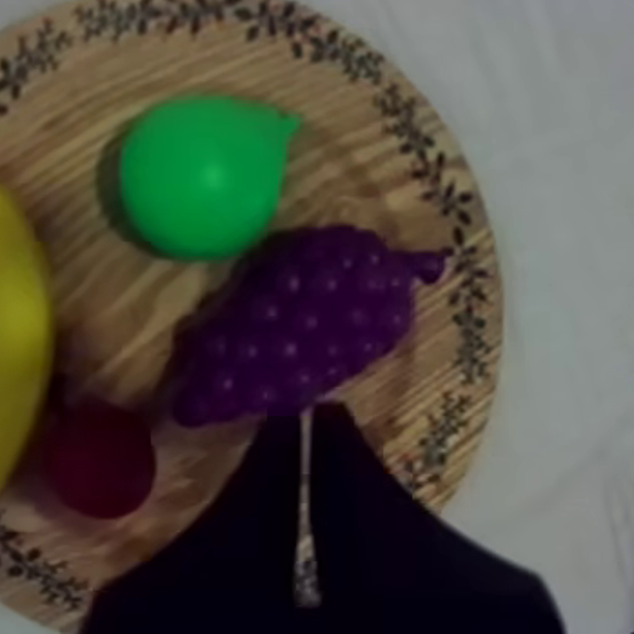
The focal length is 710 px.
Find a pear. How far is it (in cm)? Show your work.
Pixel: (200, 175)
Endpoints: (176, 256), (220, 95)
Span in the image = sqrt((220 - 176)^2 + (256 - 95)^2) = 167 px
Physical span ≈ 6.9 cm
Depth = focal length * physical span / span in the image = 710 * 6.9 / 167 = 29.3 cm
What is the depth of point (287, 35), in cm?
33.7
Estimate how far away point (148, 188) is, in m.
0.275
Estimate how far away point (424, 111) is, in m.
0.358
